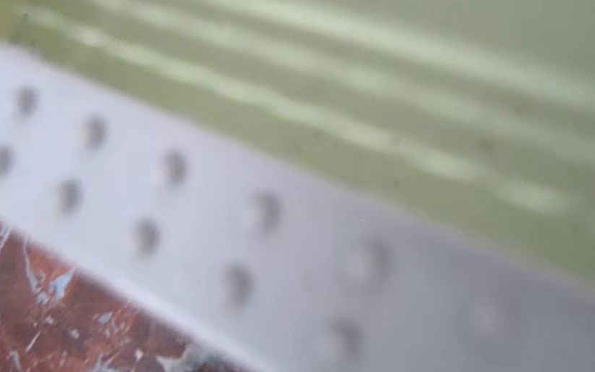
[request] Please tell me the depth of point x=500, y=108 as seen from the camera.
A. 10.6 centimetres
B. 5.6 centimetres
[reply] A
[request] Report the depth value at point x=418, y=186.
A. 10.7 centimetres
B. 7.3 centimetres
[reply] A
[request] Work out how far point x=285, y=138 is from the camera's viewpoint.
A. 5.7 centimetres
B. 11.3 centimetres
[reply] B
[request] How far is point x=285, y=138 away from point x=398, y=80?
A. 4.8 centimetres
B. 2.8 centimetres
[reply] B
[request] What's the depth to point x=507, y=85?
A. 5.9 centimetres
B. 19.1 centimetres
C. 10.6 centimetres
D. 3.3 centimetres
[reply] C
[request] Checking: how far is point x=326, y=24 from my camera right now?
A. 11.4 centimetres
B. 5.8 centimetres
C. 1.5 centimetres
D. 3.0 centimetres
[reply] A
